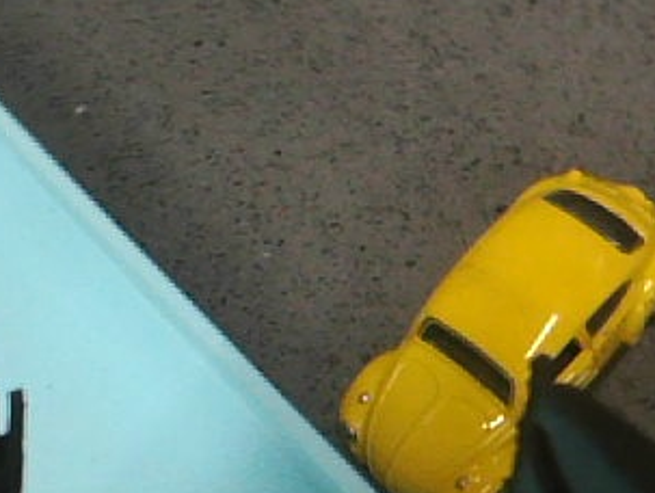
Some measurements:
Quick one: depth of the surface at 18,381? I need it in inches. It's about 13.2 inches away.
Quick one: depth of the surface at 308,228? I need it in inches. It's about 13.1 inches away.
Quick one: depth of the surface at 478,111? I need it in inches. It's about 13.2 inches away.
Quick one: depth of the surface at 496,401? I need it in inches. It's about 10.3 inches away.
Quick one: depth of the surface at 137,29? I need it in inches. It's about 15.1 inches away.
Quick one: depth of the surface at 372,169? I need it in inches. It's about 13.3 inches away.
